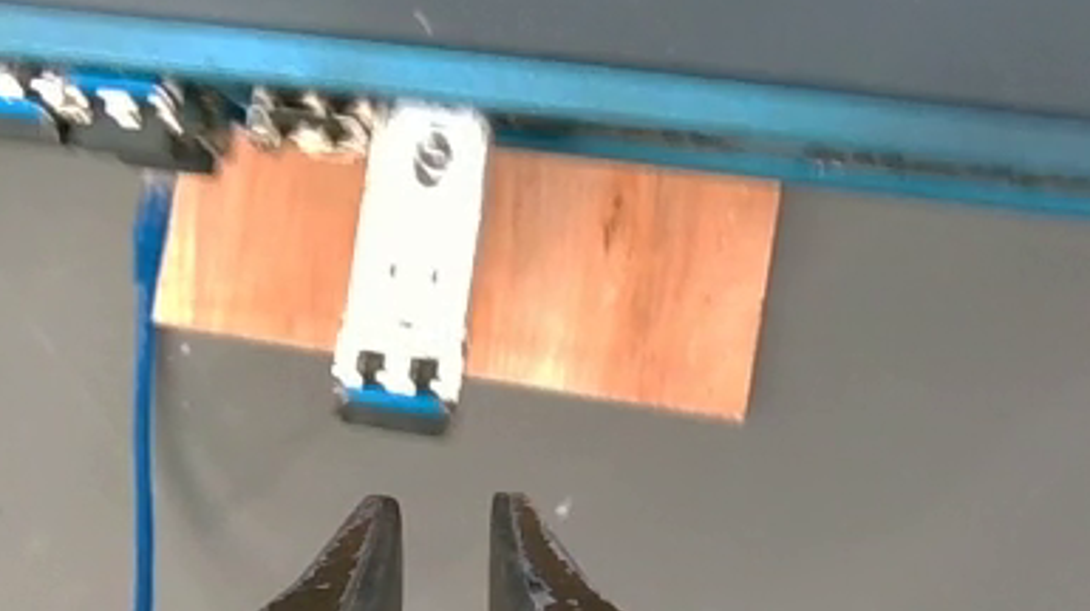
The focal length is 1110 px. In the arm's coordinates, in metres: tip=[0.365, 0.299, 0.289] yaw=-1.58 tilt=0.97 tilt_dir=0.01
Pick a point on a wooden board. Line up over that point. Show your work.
Wooden board: at (621, 284)
Going straight down, the gripper lands at: (466, 489)
Error right in the image ≈ 0.056 m
Error up in the image ≈ 0.076 m
Image right, in the arm's axes = (cos(yaw), sin(yaw)) = (cos(-1.58), sin(-1.58)) = (-0.009, -1.000)
Image up, in the arm's axes = (-sin(yaw), cos(yaw)) = (1.000, -0.009)
Move = error right × image right + error up × image up = 0.056 × (-0.009, -1.000) + 0.076 × (1.000, -0.009) = (0.075, -0.057) m
Goal = tip + move = (0.365, 0.299) + (0.075, -0.057) = (0.440, 0.242) m
Distance to move = √(0.075² + (-0.057)²) = 0.094 m
Already lined up (within 0.02 m)? 0.094 ≥ 0.02, so no
